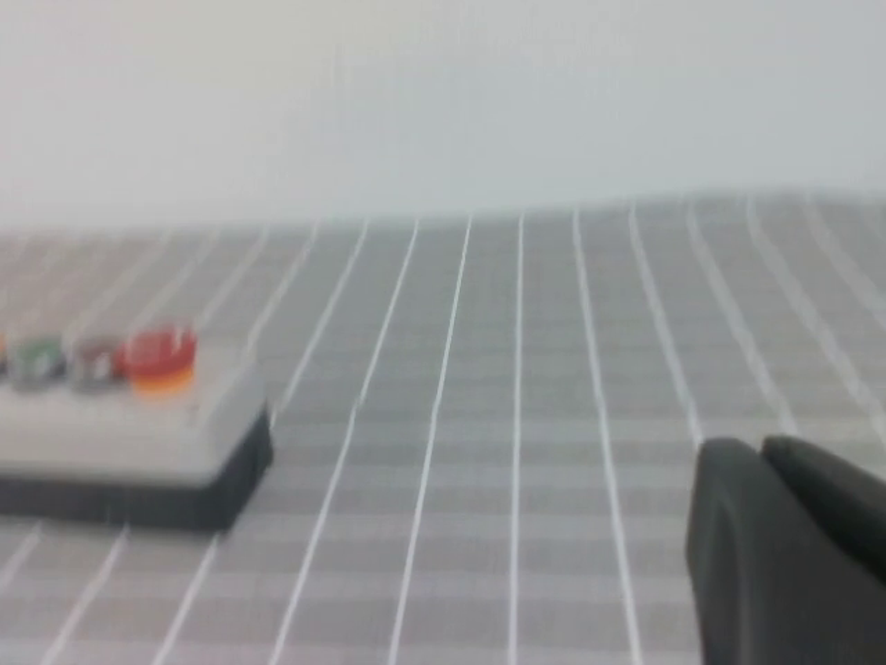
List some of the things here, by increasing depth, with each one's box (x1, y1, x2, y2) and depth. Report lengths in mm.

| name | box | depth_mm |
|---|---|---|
| red round object | [119, 326, 197, 378] | 397 |
| green round object | [7, 337, 65, 387] | 415 |

